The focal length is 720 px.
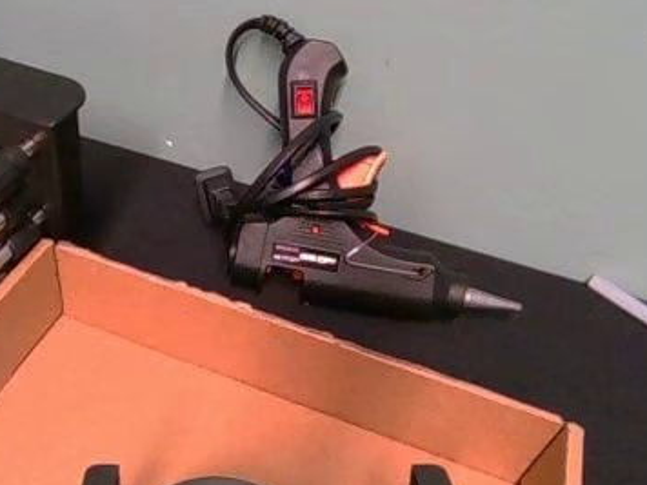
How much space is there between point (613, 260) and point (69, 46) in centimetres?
28.1

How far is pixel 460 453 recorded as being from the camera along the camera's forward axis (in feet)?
0.856

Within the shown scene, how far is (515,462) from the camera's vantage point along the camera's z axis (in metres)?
0.255

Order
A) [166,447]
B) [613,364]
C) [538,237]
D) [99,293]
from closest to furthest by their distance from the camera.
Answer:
1. [166,447]
2. [99,293]
3. [613,364]
4. [538,237]

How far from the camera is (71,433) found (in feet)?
0.805

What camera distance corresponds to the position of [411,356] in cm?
30.2

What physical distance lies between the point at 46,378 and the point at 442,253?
0.193 meters

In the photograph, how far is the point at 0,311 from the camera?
9.40 inches

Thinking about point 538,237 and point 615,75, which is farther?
point 538,237

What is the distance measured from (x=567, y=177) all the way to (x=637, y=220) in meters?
0.036

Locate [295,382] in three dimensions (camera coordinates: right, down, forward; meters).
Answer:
(-0.011, 0.052, 0.266)

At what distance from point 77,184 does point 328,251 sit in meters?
0.105

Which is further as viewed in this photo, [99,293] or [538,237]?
[538,237]

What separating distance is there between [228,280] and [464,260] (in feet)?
0.377

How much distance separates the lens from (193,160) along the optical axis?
37.7 centimetres

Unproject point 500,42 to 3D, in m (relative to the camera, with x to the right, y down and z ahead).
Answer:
(0.068, -0.078, 0.292)

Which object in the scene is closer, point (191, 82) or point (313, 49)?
point (313, 49)

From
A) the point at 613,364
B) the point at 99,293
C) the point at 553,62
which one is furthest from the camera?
the point at 613,364

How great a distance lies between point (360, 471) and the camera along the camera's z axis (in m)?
0.255

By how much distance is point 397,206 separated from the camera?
35.6cm

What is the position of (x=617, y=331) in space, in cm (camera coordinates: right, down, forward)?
(12.9, 4.0, 33.0)

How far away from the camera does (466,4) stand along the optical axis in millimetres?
287

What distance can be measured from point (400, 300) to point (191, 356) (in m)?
0.092
